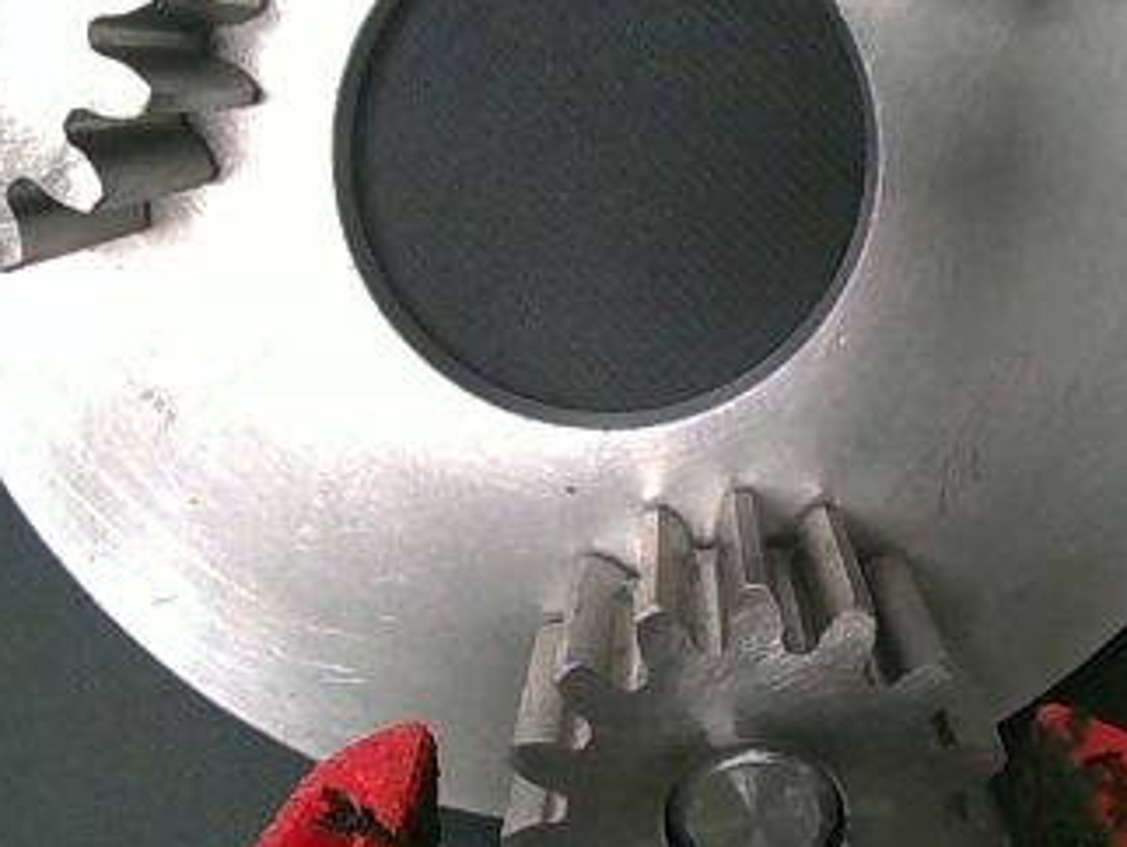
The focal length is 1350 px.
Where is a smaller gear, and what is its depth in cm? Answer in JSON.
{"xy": [757, 761], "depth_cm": 10.6}
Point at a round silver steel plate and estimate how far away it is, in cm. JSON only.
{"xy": [1037, 386], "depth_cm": 12.8}
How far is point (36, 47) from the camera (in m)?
0.10
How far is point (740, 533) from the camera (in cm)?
12.4
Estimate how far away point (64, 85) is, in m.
0.10
